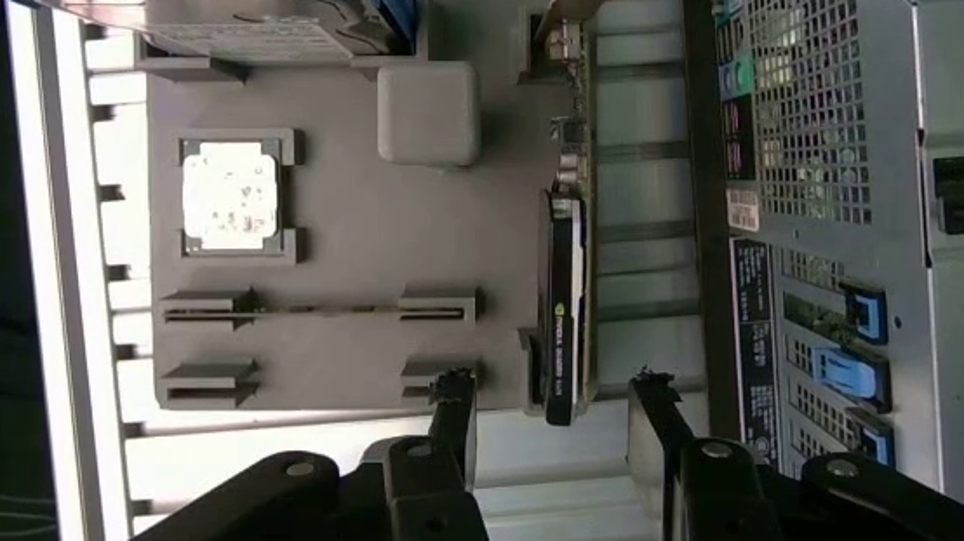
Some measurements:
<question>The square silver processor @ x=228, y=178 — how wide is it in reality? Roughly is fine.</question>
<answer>Maybe 2 inches.</answer>
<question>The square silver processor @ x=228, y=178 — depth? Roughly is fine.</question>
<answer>12 inches, roughly.</answer>
